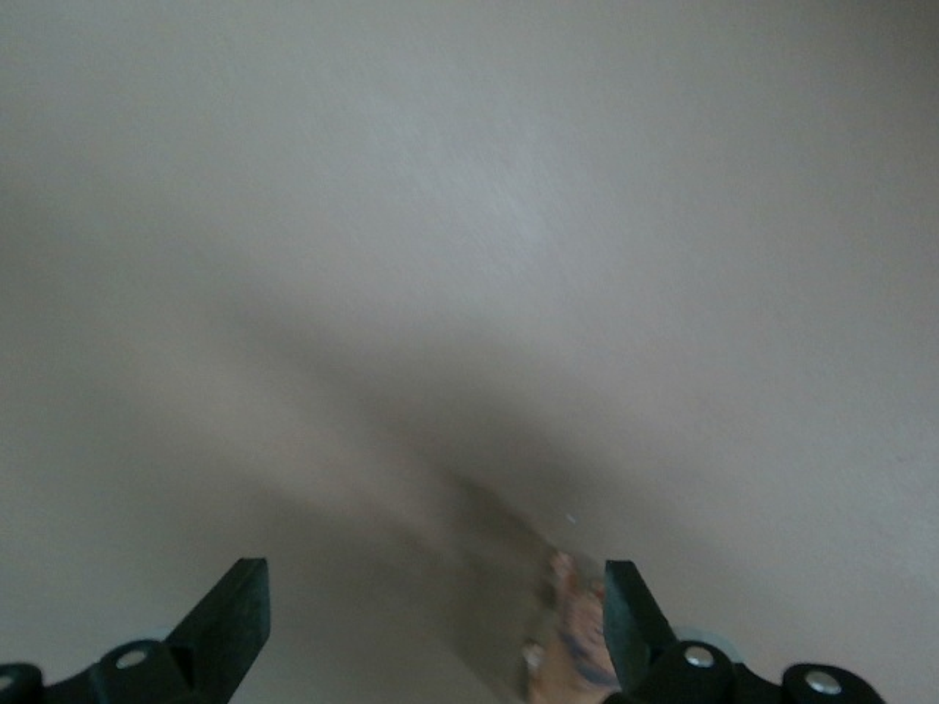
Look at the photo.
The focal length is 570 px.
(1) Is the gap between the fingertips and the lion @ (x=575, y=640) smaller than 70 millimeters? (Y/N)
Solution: N
